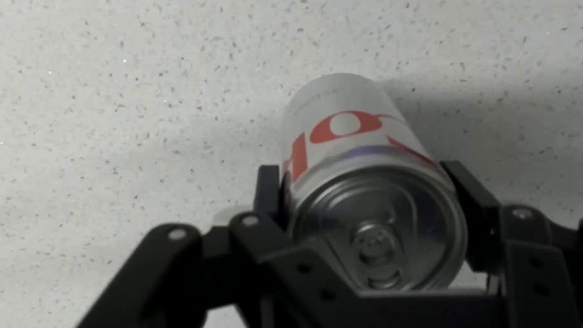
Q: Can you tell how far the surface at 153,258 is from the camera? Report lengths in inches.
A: The depth is 4.2 inches.
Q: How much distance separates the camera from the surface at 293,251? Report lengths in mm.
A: 104 millimeters.
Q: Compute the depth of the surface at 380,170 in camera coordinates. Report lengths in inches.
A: 5.5 inches.
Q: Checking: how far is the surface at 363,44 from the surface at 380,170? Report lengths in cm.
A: It's about 13.8 centimeters.
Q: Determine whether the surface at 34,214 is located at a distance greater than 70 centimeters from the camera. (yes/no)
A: No.
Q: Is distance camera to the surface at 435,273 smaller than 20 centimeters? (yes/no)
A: Yes.
